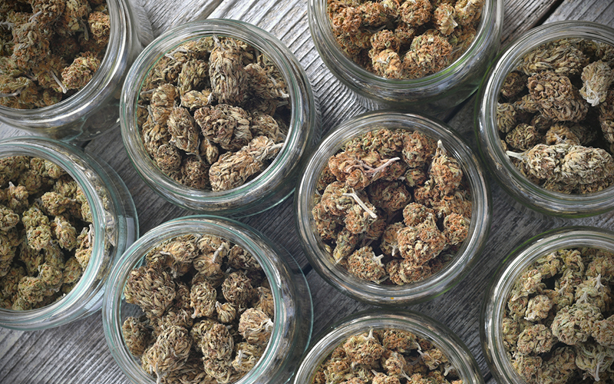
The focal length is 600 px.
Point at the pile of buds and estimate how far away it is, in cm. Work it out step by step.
Position in the image: (391, 206)
Edges: (313, 215), (470, 196)
Size in pixels = sqrt((470 - 313)**2 + (215 - 196)**2) = 158 px
True size ~ 6.4 cm
Distance = focal length * true size / size in pixels = 600 * 6.4 / 158 = 24.3 cm
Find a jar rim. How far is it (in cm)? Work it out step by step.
Position in the image: (413, 288)
Edges: (308, 159), (474, 262)
Size in pixels = sqrt((474 - 308)**2 + (262 - 159)**2) = 195 px
True size ~ 8.2 cm
Distance = focal length * true size / size in pixels = 600 * 8.2 / 195 = 25.2 cm
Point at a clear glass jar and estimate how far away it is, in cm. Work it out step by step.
Position in the image: (282, 162)
Edges: (155, 41), (287, 196)
Size in pixels = sqrt((287 - 155)**2 + (196 - 41)**2) = 204 px
True size ~ 8.9 cm
Distance = focal length * true size / size in pixels = 600 * 8.9 / 204 = 26.2 cm
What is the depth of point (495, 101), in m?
0.247
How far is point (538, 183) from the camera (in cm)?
24.6
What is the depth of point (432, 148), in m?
0.248
